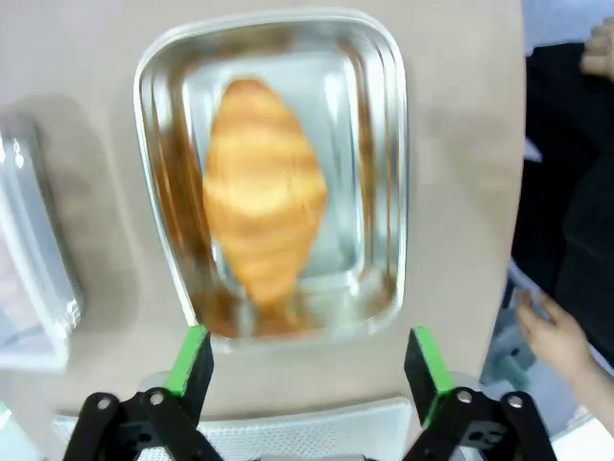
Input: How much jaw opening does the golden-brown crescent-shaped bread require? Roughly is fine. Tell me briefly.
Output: Looks like 7 cm.
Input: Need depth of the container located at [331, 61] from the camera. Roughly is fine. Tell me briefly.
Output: Roughly 19 cm from the viewpoint.
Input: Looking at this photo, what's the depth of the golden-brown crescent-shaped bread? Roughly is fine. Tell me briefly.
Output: Somewhere near 17 cm.
